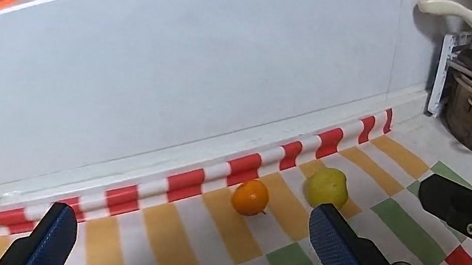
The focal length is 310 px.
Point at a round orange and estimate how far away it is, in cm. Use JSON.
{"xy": [251, 197], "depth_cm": 31.9}
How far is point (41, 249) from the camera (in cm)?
7.9
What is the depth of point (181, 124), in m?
0.345
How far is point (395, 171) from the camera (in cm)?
36.2
